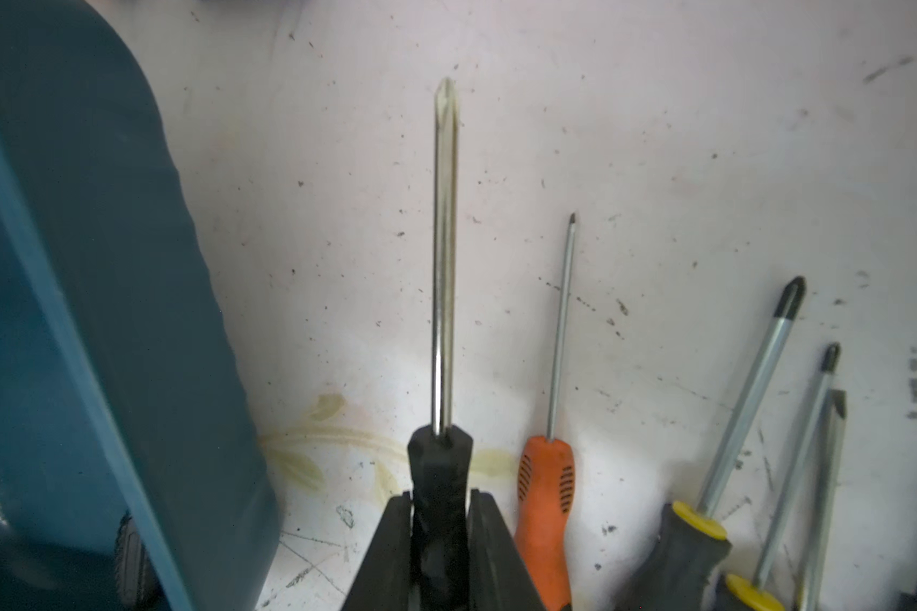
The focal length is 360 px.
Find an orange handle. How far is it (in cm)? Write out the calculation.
Position in the image: (546, 484)
Endpoints: (518, 524), (565, 527)
Apparent size = √((565 − 518)² + (527 − 524)²) = 47 px
Actual size ≈ 1.5 cm
Distance from the camera = focal length × actual size ÷ apparent size = 360 × 1.5 ÷ 47 = 11.5 cm
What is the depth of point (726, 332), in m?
0.116
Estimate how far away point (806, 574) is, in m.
0.112
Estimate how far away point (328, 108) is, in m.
0.152
